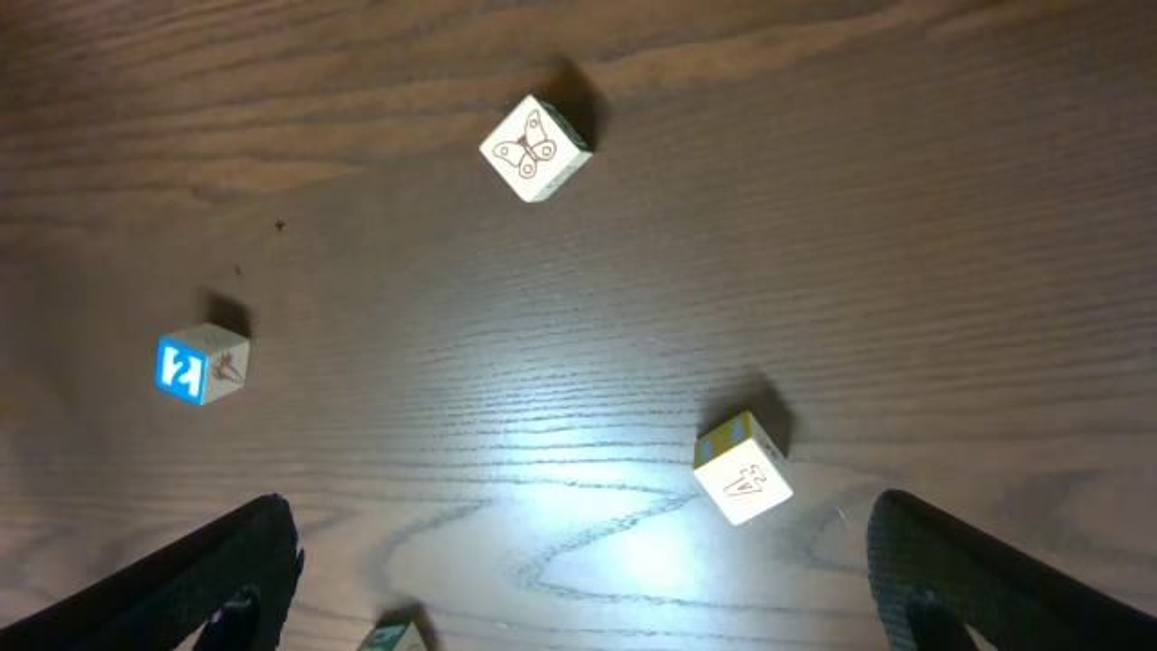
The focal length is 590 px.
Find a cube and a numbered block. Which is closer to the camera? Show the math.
Cube: pixel (536, 150), depth ≈ 22.9 cm
Numbered block: pixel (203, 353), depth ≈ 29.2 cm
Comparison: 22.9 < 29.2
Answer: cube
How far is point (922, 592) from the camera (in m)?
0.081
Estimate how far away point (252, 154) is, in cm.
29.2
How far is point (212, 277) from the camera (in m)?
0.315
